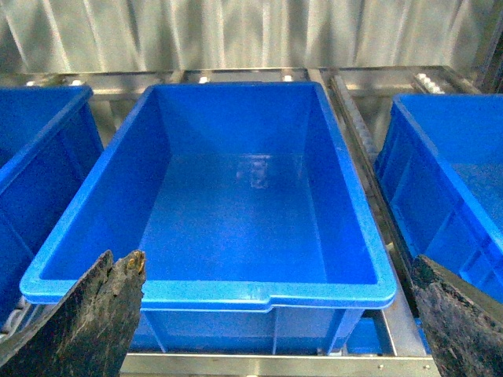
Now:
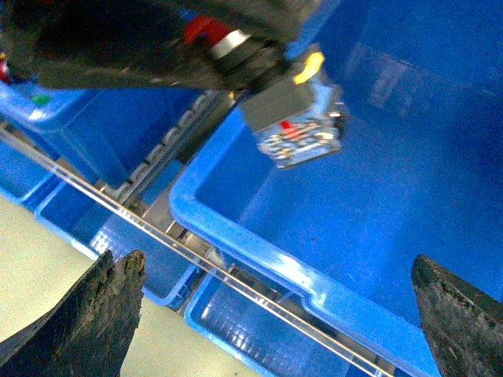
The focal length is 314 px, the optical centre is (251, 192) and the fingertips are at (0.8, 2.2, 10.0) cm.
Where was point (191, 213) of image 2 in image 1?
[38, 288]
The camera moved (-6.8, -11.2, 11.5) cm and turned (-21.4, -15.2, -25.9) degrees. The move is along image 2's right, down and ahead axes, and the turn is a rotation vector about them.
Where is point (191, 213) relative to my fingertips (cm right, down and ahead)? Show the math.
Same point in image 1: (38, 288)
Lens distortion: small
Corrected for the turn = (38, 288) rotated by (21.4, 15.2, 25.9) degrees = (148, 94)
Parallax in y = 94 - 213 = -119 px
Pixels from centre = 94 - 192 = -98 px
Depth = (focal length * move down - pixels from centre * move ahead) / parallax = (314 * (-11.2) - (-98) * 11.5) / (-119) = (-3516.8 - (-1127)) / (-119) = -2389.8 / (-119) = 20.1 cm
Right of the camera = (x - centre x) * depth / focal length = (191 - 251) * 20.1 / 314 = -3.8 cm
Down from the camera = (y - centre y) * depth / focal length = (213 - 192) * 20.1 / 314 = 1.3 cm
Offset = (right, down, depth) - fingertips = (-3.8, 1.3, 20.1) - (0.8, 2.2, 10.0) = (-4.6, -0.9, 10.1) cm
Between the fingers? no
